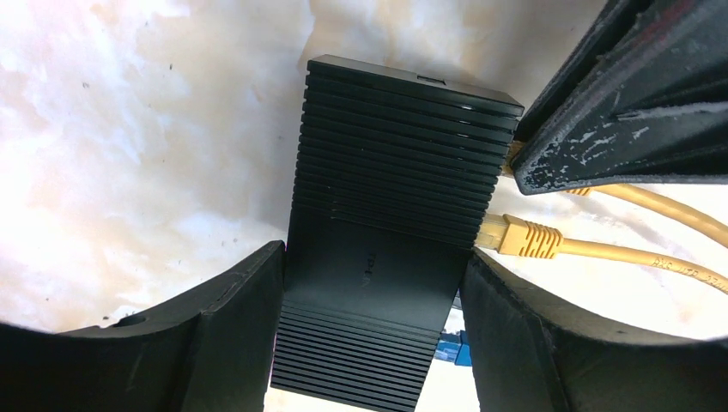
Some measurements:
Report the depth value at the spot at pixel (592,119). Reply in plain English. 99 millimetres, roughly.
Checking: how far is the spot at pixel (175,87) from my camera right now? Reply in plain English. About 137 millimetres.
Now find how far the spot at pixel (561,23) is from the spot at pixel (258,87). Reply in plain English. It comes to 114 millimetres.
